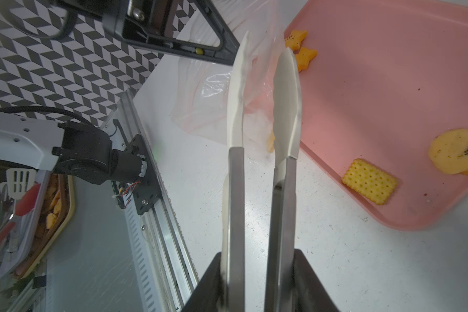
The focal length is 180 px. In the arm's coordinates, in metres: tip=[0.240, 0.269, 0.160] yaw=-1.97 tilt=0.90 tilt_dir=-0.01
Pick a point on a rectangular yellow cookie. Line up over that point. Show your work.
Rectangular yellow cookie: pixel (365, 177)
Going straight down, the gripper lands at: (253, 262)
Gap right in the image ≈ 0.080 m
Gap up in the image ≈ 0.066 m
Image right, in the arm's axes = (cos(yaw), sin(yaw)) = (cos(-1.97), sin(-1.97)) = (-0.389, -0.921)
Image up, in the arm's axes = (-sin(yaw), cos(yaw)) = (0.921, -0.389)
Move = gap right × image right + gap up × image up = 0.080 × (-0.389, -0.921) + 0.066 × (0.921, -0.389) = (0.030, -0.099) m
Target = tip + move = (0.240, 0.269) + (0.030, -0.099) = (0.270, 0.170) m
Length of the move = √(0.030² + (-0.099)²) = 0.103 m
Lined up before moving (within 0.02 m)? 0.103 ≥ 0.02, so no
